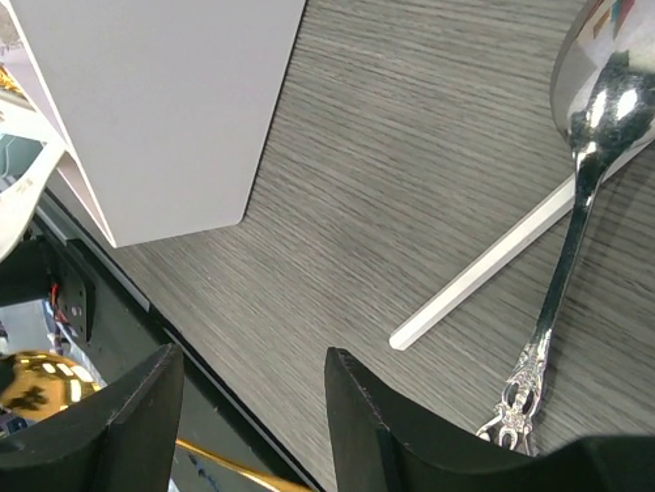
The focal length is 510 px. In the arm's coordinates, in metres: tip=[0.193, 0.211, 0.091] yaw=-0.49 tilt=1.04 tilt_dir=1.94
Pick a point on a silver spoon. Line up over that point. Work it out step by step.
Silver spoon: at (612, 97)
Where the gripper would land: (412, 306)
Error right in the picture ≈ 0.061 m
Error up in the picture ≈ 0.071 m
Picture right, in the arm's axes = (cos(yaw), sin(yaw)) = (cos(-0.49), sin(-0.49)) = (0.882, -0.471)
Picture up, in the arm's axes = (-sin(yaw), cos(yaw)) = (0.471, 0.882)
Move = error right × picture right + error up × picture up = 0.061 × (0.882, -0.471) + 0.071 × (0.471, 0.882) = (0.087, 0.034) m
Target = tip + move = (0.193, 0.211) + (0.087, 0.034) = (0.280, 0.245) m
Length of the move = √(0.087² + 0.034²) = 0.093 m
Lined up to begin with (within 0.02 m)? 0.093 ≥ 0.02, so no
